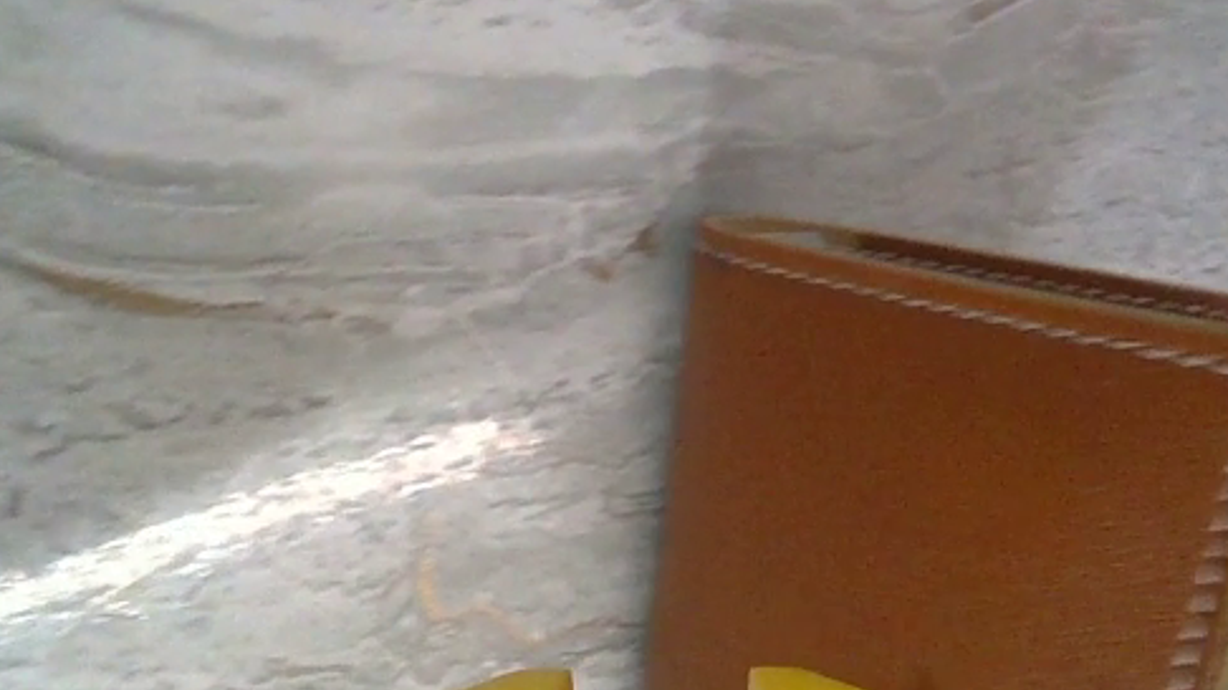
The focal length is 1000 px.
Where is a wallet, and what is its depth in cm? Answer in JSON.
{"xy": [974, 481], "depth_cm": 11.0}
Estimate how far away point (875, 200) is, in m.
0.155
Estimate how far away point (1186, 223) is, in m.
0.200
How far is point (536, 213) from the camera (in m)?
0.125
